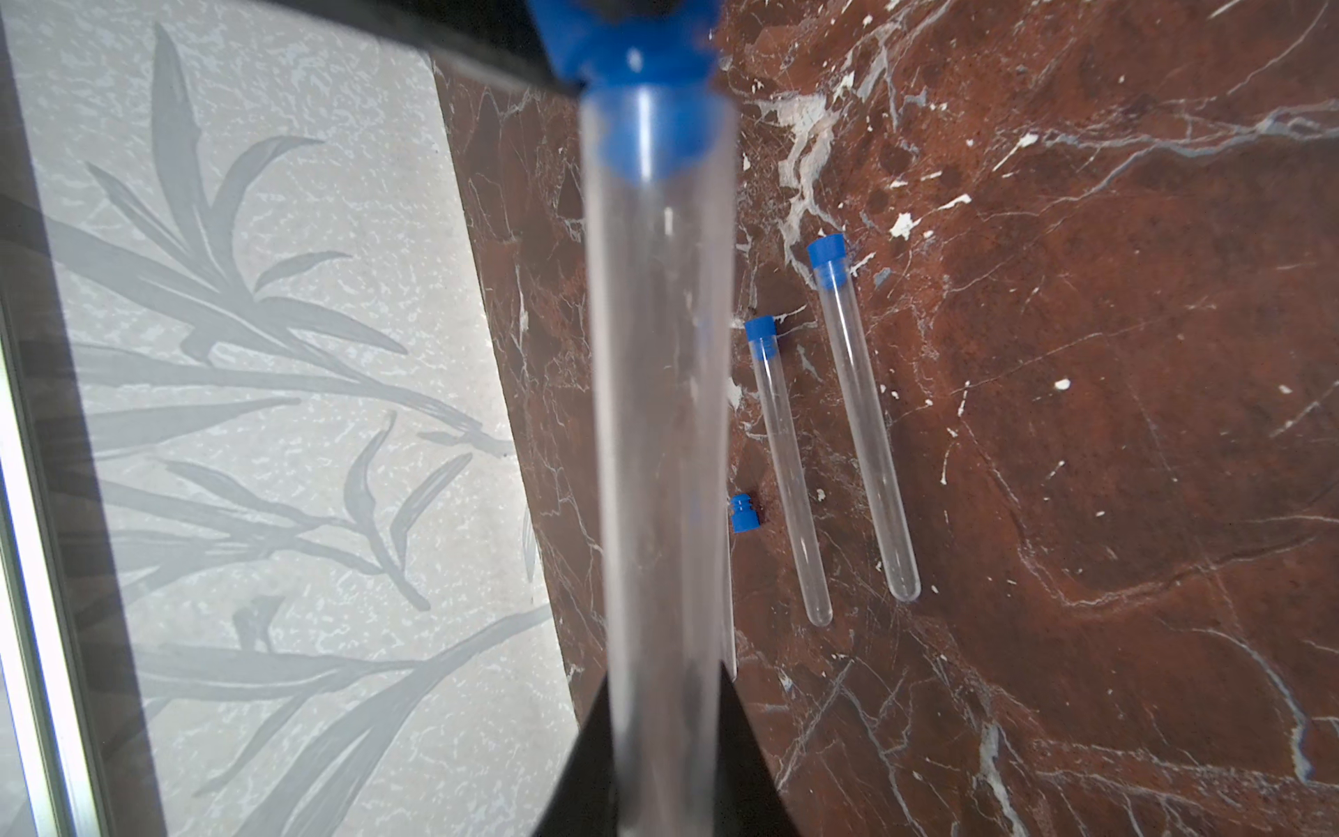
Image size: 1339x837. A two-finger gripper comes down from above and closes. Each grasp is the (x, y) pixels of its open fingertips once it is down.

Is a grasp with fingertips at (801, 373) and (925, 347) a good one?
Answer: Yes

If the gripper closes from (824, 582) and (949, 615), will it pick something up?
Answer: No

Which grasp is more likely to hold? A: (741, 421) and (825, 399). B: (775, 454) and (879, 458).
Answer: A

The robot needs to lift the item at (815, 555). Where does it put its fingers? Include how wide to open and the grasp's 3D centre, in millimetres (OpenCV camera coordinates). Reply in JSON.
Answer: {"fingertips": [[770, 471], [822, 467]], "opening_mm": 35, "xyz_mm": [70, 28, 259]}

